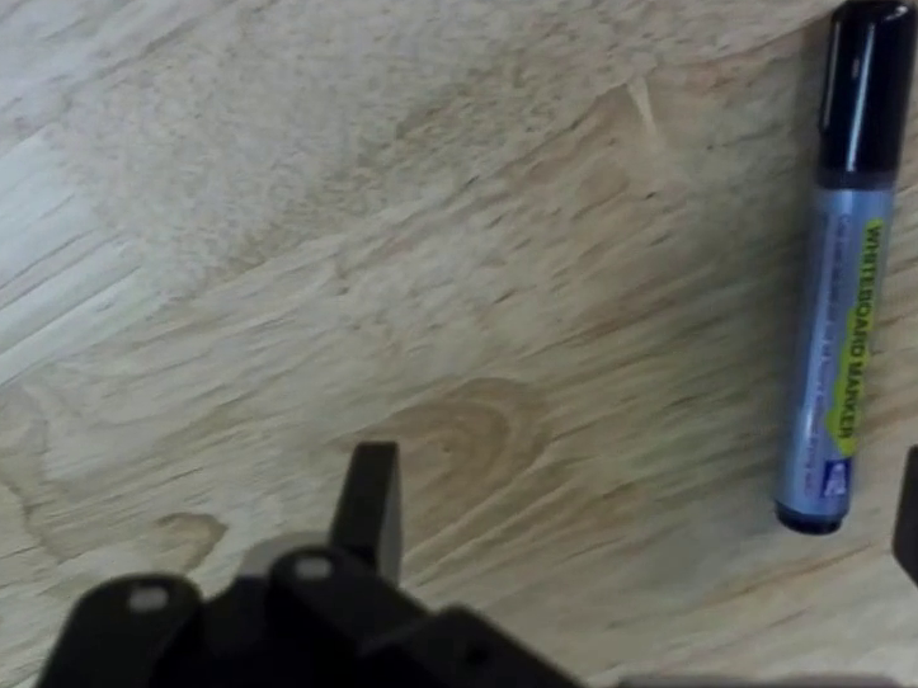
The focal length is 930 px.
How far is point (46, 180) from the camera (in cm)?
22.4
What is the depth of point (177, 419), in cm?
24.7
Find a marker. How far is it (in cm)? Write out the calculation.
Location: (867, 42)
Edges: (808, 259), (884, 270)
Span in pixels = sqrt((884 - 808)**2 + (270 - 259)**2) = 77 px
True span ~ 1.7 cm
Depth = focal length * true span / span in pixels = 930 * 1.7 / 77 = 20.5 cm
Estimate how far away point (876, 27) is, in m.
0.195
